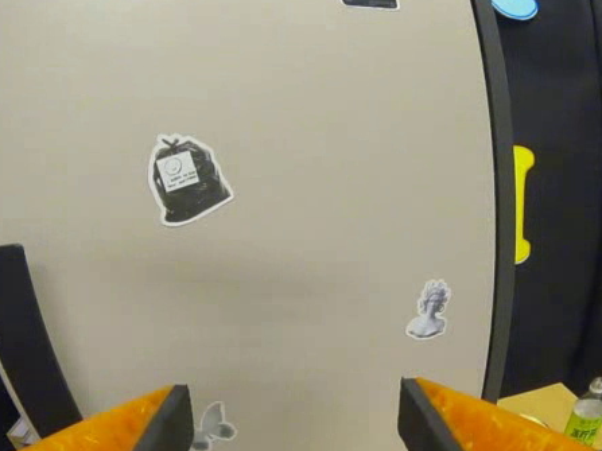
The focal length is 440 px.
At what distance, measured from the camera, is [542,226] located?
3.166 feet

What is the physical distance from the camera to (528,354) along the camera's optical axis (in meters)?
1.05

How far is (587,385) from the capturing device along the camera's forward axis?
1038mm

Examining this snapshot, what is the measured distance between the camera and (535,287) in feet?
3.28

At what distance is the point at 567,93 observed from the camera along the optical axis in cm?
90.1

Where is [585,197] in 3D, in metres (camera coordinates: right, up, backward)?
(0.729, 0.073, -0.964)

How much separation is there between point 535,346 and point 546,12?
1.00 meters

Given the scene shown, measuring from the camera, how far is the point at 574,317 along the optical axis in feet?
3.41

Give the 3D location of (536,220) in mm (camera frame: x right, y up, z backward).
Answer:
(568, 8, -959)

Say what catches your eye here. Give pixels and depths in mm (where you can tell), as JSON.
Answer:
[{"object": "cabinet door", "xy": [229, 213]}, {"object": "bottle", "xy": [587, 411], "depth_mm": 527}]

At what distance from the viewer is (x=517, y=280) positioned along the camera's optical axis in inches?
38.93

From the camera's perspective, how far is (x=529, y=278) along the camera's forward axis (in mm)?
992
